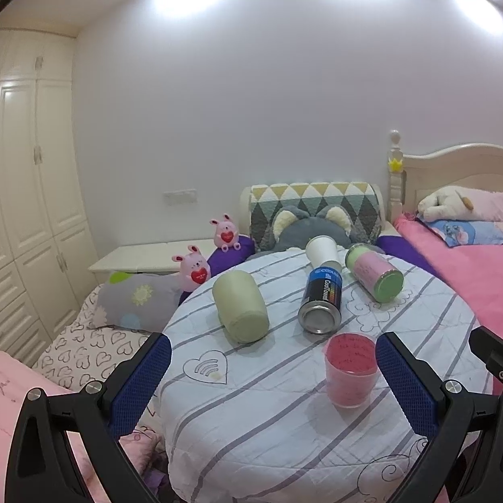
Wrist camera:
If I nudge the green lid at (389, 286) away from the pale green cup at (241, 306), which way does it travel in the photo, right or left? right
If the image is split into two equal columns numbered 0 and 1 from the left, which holds the green lid at (389, 286), column 0 or column 1? column 1
If someone denied that the pale green cup at (241, 306) is nearer the camera than the grey plush at (309, 227), would they be wrong or right? wrong
Suppose the green lid at (389, 286) and the pink translucent cup at (351, 370) were aligned directly in front of the lens, one behind the other. Which would be hidden, the pink translucent cup at (351, 370) or the green lid at (389, 286)? the green lid
Dragging both straight at the camera, does the green lid at (389, 286) reach it before the grey plush at (309, 227)? yes
Sweeping sideways from the photo's centre, which direction gets you to the edge without ever passing the pink translucent cup at (351, 370), right or left? left
